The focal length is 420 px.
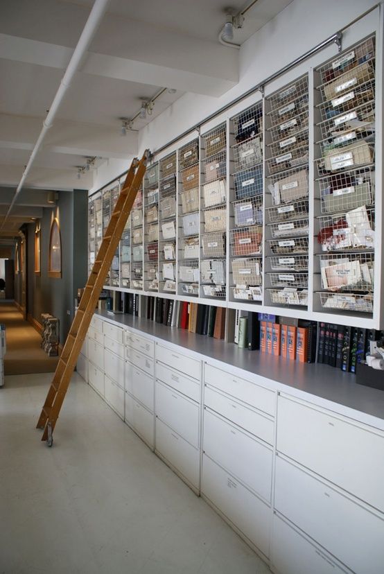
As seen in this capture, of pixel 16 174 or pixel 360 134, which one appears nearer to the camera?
pixel 360 134

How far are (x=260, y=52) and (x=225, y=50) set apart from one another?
0.32 meters

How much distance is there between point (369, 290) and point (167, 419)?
196cm

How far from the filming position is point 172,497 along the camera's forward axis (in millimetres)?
2914

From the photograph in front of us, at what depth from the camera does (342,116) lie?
2.18 meters

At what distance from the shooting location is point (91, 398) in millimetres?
5180

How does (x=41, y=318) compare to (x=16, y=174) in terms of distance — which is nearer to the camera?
(x=16, y=174)

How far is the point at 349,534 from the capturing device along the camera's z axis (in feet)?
5.80

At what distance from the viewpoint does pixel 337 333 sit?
94.7 inches

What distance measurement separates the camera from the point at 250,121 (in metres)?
2.92

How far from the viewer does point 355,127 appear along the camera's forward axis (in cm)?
212

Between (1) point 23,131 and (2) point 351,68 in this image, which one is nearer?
(2) point 351,68

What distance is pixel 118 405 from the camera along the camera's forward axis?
4.52 meters

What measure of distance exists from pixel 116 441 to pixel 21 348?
487 cm

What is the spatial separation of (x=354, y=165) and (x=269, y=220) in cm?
71

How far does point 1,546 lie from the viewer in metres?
2.37

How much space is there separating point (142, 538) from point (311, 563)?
996 millimetres

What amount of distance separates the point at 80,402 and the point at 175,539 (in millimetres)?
2828

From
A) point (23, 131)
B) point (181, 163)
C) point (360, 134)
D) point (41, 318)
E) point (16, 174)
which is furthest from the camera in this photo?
point (41, 318)

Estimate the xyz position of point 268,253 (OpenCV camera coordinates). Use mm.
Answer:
(494, -217, 2736)

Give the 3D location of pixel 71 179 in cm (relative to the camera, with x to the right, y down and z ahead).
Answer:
(-185, -165, 647)

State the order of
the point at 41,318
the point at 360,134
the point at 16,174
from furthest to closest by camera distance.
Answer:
1. the point at 41,318
2. the point at 16,174
3. the point at 360,134

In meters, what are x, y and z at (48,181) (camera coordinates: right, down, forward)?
(-2.15, -1.58, 6.33)
